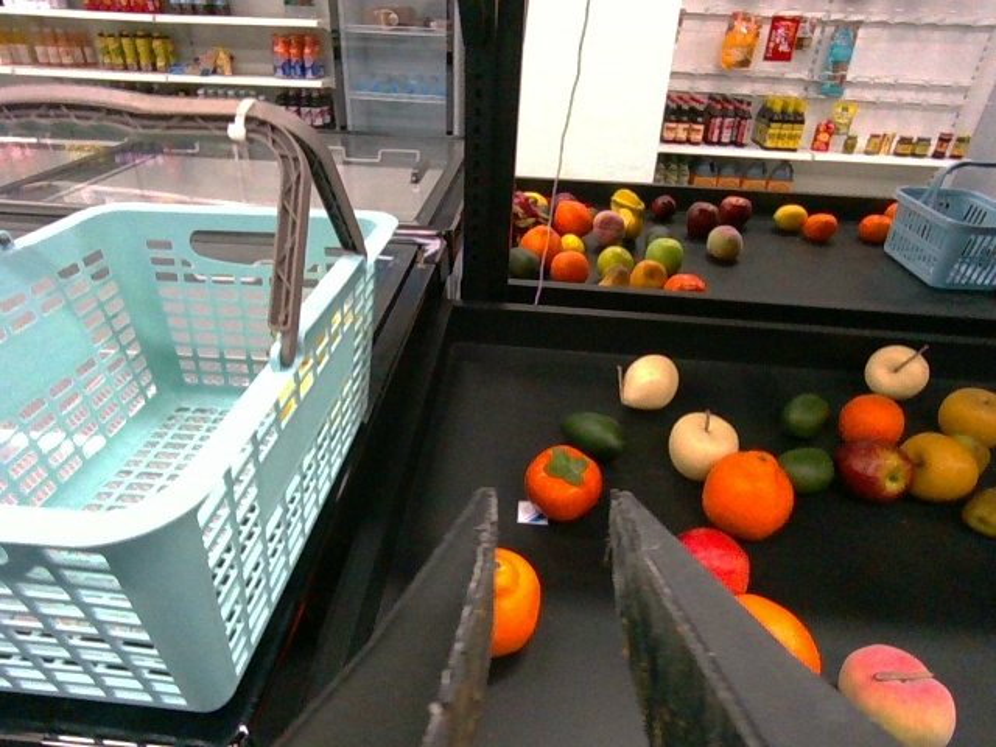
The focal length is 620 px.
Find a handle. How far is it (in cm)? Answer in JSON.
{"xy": [305, 159], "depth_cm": 32.2}
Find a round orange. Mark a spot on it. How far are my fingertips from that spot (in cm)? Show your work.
Where the fingertips would meet: pixel (551, 510), depth ≈ 10.2 cm
Round orange: pixel (749, 497), depth ≈ 66.4 cm
Forward = object depth − fingertip depth = 66.4 − 10.2 = 56.2 cm
Right of the fingertips ≈ 26.2 cm
Down from the fingertips ≈ 10.5 cm
Total distance = √(forward² + right² + down²) = √(56.2² + 26.2² + 10.5²) = 62.9 cm
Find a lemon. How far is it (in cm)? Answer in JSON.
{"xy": [789, 217], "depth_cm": 162.4}
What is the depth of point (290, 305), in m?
0.314
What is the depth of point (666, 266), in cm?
132.2
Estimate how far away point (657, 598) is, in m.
0.079
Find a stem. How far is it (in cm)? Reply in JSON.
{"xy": [880, 676], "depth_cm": 50.8}
